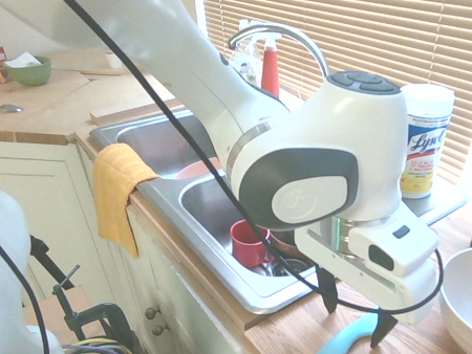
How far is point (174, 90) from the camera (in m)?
0.39
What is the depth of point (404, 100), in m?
0.37
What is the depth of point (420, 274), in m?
0.42
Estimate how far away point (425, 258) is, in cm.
41.4
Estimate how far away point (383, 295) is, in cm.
46.3
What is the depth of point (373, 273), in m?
0.46
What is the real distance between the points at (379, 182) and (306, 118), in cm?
9.4
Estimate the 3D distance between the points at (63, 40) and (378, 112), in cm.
23.9
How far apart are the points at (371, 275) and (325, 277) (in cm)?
10.3
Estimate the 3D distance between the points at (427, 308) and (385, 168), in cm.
16.7
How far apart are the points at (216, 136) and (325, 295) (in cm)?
27.7
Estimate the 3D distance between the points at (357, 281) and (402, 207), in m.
0.10
